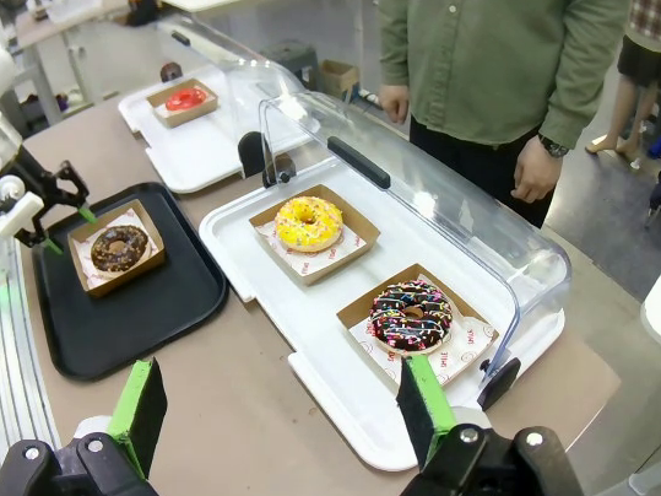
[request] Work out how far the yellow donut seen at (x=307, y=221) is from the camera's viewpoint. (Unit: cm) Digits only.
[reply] 62.5
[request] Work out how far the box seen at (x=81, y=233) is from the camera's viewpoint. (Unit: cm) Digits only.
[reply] 66.2
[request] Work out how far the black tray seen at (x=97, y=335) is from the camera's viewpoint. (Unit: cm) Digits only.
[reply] 54.1
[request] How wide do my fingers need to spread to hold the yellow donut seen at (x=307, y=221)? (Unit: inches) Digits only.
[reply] 3.6
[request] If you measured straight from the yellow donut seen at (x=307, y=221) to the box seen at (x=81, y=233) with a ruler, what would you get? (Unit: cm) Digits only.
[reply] 37.2
